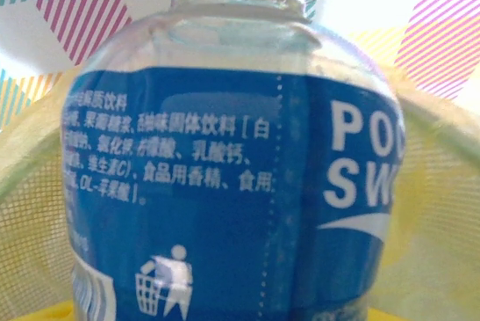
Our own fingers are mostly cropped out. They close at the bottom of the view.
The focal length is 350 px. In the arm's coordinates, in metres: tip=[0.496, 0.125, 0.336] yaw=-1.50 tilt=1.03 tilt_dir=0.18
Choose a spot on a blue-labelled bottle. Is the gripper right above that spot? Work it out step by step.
Blue-labelled bottle: at (217, 218)
Going straight down, the gripper lands at: (200, 313)
Offset right in the image ~ 0.010 m
Offset up in the image ~ 0.006 m
Image right, in the arm's axes = (cos(yaw), sin(yaw)) = (cos(-1.50), sin(-1.50)) = (0.071, -0.997)
Image up, in the arm's axes = (-sin(yaw), cos(yaw)) = (0.997, 0.071)
Move = offset right * image right + offset up * image up = 0.010 * (0.071, -0.997) + 0.006 * (0.997, 0.071) = (0.007, -0.010) m
Goal = tip + move = (0.496, 0.125) + (0.007, -0.010) = (0.503, 0.115) m
Length of the move = sqrt(0.007**2 + (-0.010)**2) = 0.012 m
Lined up (within 0.02 m)? 0.012 < 0.02, so yes
